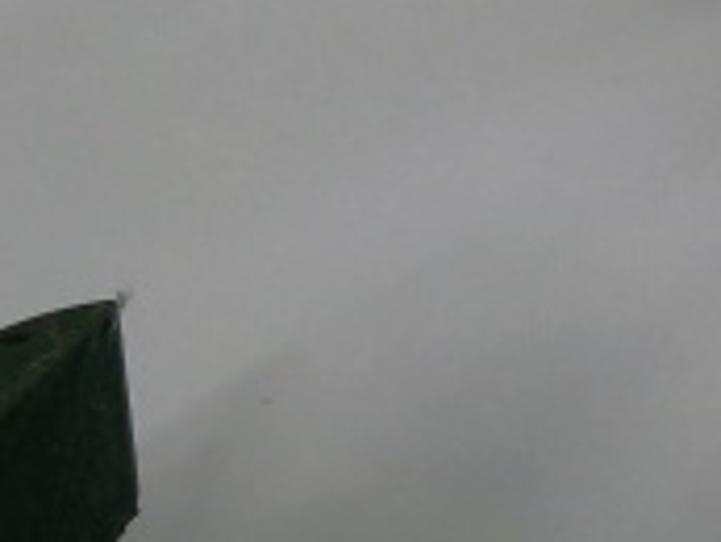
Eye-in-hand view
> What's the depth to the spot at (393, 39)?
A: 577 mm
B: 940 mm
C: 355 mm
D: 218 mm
D: 218 mm
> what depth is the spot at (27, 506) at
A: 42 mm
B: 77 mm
B: 77 mm
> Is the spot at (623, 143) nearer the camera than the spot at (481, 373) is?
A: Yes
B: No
B: No
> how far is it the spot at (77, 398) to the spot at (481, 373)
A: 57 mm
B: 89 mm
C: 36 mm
B: 89 mm
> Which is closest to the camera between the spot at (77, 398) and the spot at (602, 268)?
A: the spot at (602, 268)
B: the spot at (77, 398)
B: the spot at (77, 398)
